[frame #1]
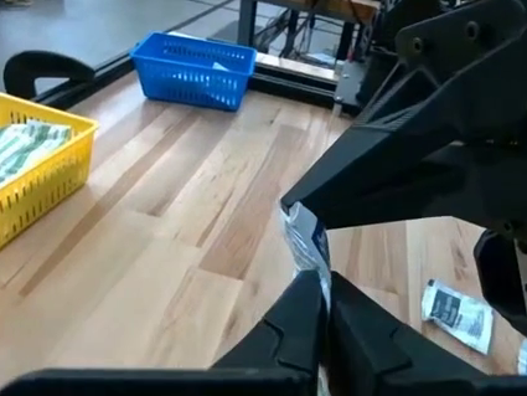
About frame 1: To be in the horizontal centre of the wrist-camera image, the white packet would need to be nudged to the left.
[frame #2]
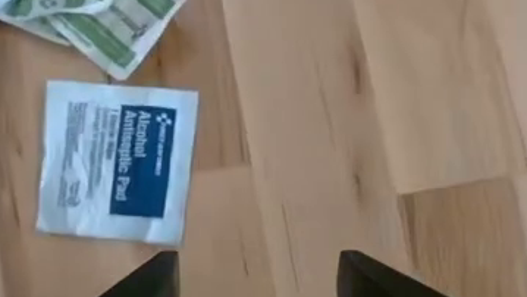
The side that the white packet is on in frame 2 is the left.
